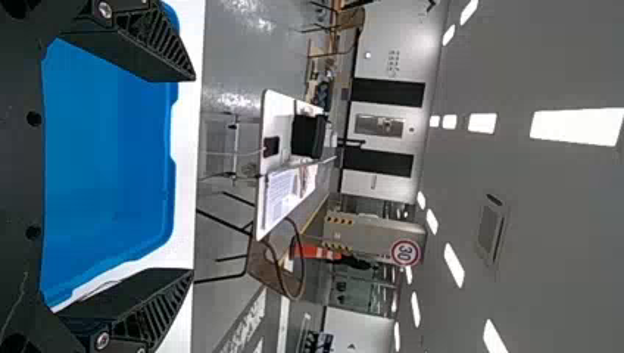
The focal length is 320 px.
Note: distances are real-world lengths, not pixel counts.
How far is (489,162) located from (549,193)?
1682 mm

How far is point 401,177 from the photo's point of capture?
32.460 ft

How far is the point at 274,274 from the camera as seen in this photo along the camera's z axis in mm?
2196

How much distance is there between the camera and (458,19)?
7.654 metres

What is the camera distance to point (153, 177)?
0.444m

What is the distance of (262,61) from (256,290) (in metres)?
2.511

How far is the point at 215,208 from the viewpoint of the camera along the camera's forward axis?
2.394 m

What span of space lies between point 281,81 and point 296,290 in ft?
7.659

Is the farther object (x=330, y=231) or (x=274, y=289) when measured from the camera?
(x=330, y=231)

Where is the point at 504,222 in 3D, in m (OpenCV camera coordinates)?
(2.269, 0.564, 3.746)

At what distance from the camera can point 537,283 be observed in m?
2.902

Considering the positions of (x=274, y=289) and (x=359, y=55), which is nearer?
(x=274, y=289)

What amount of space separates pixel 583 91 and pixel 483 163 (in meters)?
2.183

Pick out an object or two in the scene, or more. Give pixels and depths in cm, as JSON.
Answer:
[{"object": "blue bin", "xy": [109, 162], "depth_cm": 43.4}]

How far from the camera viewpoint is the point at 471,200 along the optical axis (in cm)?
502.9

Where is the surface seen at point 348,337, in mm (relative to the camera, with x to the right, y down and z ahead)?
(1062, 4846, 9446)

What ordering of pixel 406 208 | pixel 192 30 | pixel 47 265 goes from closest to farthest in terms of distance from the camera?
pixel 47 265
pixel 192 30
pixel 406 208

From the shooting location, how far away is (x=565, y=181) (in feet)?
8.864
